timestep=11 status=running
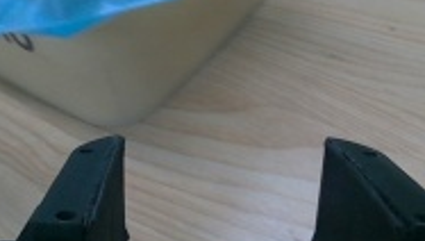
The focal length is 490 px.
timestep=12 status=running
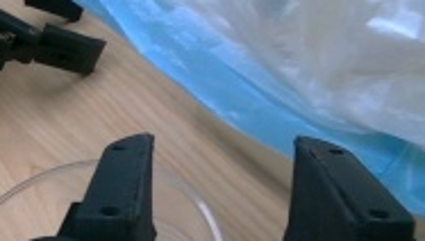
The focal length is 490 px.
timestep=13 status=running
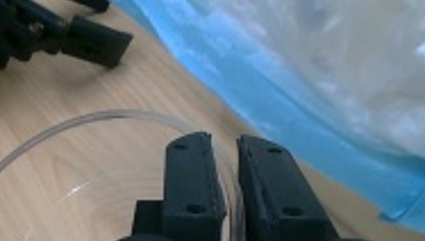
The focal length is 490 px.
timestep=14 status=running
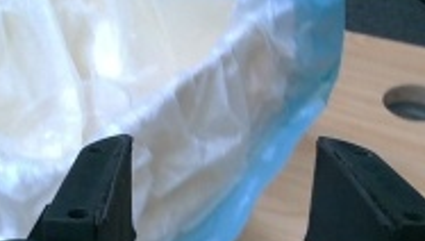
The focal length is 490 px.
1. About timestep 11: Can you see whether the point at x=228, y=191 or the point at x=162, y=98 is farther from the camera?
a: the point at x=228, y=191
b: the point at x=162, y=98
b: the point at x=162, y=98
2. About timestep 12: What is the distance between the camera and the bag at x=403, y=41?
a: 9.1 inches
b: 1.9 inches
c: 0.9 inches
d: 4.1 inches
d: 4.1 inches
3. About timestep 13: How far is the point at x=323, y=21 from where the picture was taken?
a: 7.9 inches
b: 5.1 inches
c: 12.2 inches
b: 5.1 inches
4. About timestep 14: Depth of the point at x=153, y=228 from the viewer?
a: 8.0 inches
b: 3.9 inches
a: 8.0 inches
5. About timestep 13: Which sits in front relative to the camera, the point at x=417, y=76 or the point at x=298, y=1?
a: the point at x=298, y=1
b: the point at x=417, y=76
b: the point at x=417, y=76
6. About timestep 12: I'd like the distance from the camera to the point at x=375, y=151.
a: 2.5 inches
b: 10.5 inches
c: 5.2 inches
c: 5.2 inches
